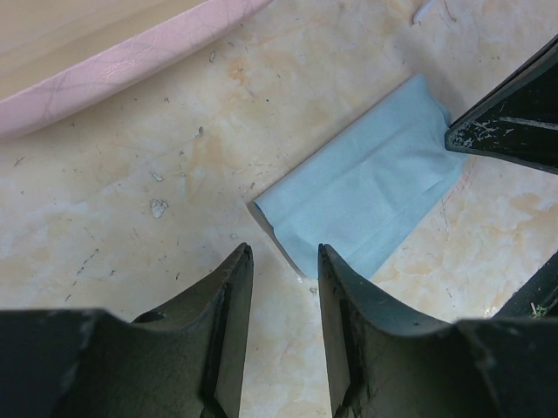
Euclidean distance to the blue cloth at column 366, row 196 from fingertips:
0.07 m
